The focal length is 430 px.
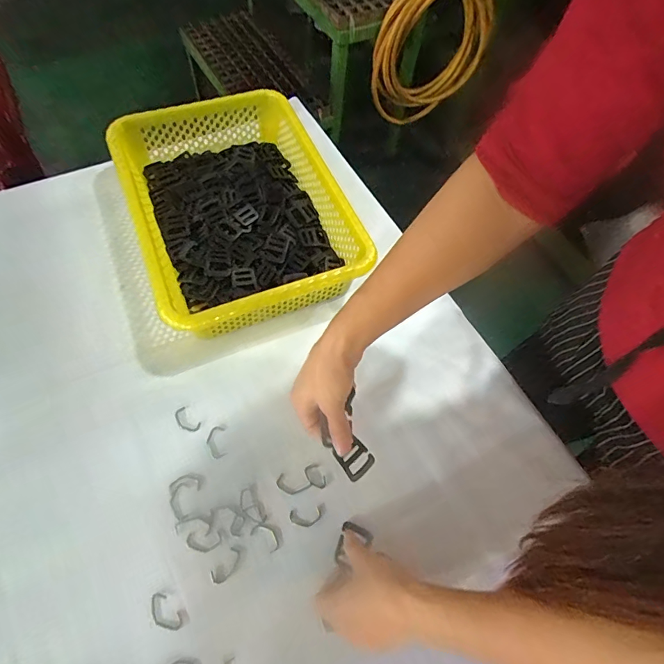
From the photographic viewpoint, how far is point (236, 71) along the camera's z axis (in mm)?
1560

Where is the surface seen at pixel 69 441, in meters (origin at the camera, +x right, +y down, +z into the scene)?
(-0.277, 0.115, 0.455)

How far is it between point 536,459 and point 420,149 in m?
1.50

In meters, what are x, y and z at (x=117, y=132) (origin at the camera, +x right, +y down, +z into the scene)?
(-0.290, -0.271, 0.583)

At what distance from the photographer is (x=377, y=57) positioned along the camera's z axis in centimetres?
119.9

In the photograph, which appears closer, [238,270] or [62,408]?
[62,408]

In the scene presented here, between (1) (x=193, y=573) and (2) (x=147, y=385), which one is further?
(2) (x=147, y=385)

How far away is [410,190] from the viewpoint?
5.800 ft

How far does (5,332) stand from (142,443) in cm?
23.9

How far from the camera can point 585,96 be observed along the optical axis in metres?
0.24

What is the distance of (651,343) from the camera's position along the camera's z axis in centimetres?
33.3

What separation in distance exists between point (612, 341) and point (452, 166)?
149.9 centimetres

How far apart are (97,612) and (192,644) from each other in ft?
0.30

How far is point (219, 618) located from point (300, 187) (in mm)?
545

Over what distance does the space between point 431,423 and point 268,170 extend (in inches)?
16.78

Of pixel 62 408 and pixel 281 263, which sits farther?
pixel 281 263

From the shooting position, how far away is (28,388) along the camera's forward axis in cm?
48.5

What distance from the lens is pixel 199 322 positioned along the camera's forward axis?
45.6 cm

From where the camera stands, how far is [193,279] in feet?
1.83

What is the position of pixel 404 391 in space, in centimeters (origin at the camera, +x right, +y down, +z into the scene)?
(8.8, 7.3, 52.6)

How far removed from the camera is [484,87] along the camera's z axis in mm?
1634

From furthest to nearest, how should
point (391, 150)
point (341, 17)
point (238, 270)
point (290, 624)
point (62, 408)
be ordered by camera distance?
point (391, 150)
point (341, 17)
point (238, 270)
point (62, 408)
point (290, 624)

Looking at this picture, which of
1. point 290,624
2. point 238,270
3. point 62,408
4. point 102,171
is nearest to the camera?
point 290,624
